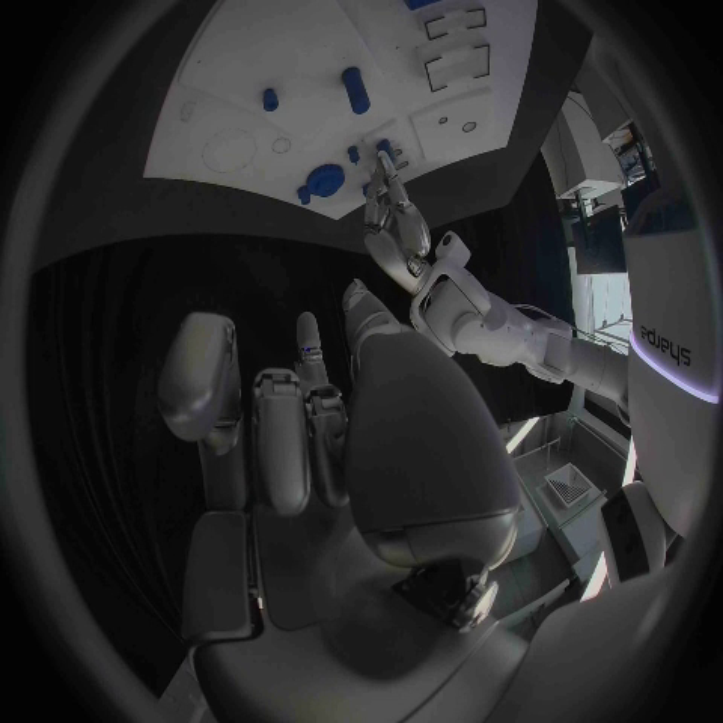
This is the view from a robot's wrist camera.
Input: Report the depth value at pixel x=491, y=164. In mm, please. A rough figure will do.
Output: 291 millimetres
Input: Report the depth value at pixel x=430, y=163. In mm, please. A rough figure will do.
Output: 282 millimetres
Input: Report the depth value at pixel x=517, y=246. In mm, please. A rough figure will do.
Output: 985 millimetres
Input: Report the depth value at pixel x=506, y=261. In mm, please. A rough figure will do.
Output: 1026 millimetres
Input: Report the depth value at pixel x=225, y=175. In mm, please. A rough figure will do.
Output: 182 millimetres
